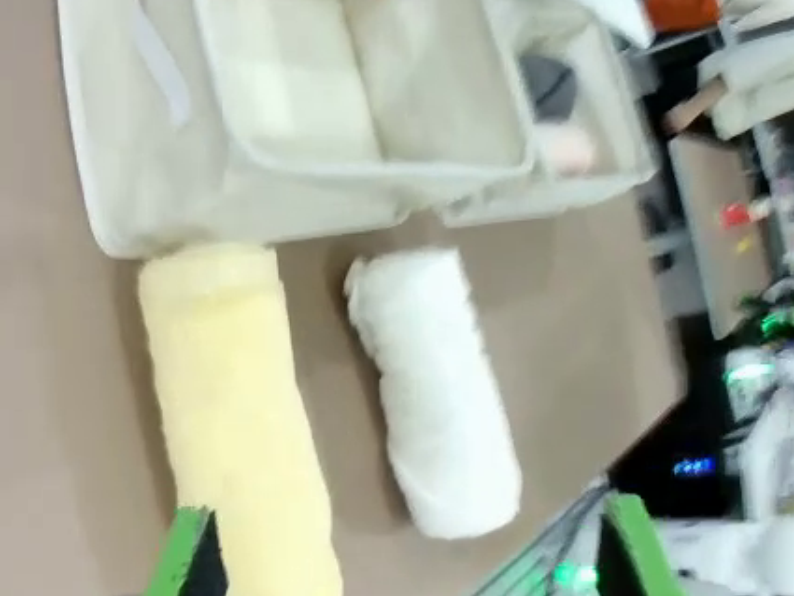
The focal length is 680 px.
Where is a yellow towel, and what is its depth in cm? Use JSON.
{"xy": [238, 434], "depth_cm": 33.0}
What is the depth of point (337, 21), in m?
0.529
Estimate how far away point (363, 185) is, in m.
0.362
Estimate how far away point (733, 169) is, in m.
2.297
